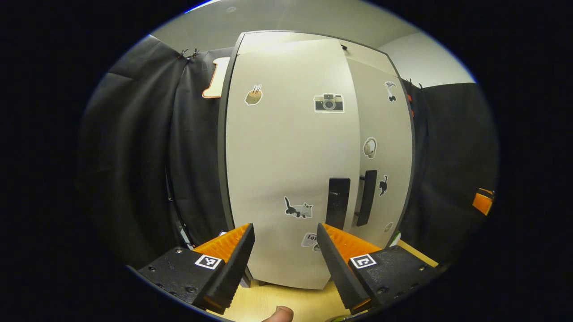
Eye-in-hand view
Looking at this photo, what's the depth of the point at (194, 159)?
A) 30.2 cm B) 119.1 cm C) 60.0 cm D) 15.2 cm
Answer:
C
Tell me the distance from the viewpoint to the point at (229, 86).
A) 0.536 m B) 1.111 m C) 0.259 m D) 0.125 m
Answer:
C
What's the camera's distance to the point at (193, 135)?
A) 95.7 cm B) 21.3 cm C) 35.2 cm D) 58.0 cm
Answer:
D
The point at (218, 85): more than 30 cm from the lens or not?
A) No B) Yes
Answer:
B
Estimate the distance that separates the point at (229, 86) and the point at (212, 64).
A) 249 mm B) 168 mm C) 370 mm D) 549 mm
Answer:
D
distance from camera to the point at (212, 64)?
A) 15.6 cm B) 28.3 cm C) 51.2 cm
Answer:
C
